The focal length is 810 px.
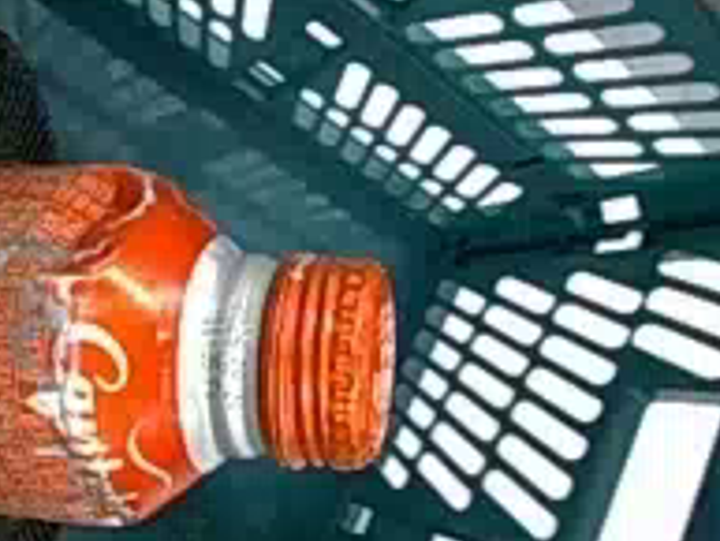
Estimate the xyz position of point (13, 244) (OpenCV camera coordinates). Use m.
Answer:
(-0.057, -0.004, 0.132)

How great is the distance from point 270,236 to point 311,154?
0.041 meters

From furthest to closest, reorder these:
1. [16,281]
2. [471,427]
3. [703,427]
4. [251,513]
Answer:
[251,513], [471,427], [703,427], [16,281]

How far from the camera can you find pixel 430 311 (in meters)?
0.385

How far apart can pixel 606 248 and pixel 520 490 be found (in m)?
0.099

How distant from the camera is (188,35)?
32.3 centimetres

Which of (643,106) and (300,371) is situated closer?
(300,371)

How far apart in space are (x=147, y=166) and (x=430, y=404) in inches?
6.13

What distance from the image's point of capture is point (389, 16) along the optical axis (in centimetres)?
26.3

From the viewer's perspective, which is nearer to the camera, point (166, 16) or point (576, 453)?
point (576, 453)

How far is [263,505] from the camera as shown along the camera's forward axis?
1.161 ft

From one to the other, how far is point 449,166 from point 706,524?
0.173 meters

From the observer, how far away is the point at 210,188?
352mm

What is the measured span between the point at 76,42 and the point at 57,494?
0.243 meters

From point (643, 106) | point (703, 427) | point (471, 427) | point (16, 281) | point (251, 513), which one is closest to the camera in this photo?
point (16, 281)

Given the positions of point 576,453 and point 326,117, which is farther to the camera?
point 326,117

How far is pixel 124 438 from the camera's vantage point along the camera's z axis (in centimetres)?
12.9

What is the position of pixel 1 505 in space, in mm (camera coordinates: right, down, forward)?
(-63, 41, 137)

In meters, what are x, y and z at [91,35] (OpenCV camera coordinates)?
(-0.108, -0.094, 0.331)

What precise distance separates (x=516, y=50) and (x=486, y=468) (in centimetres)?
14.5

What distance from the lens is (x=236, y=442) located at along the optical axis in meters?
0.137

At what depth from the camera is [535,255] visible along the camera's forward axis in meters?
0.341

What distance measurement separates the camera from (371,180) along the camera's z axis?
1.211ft
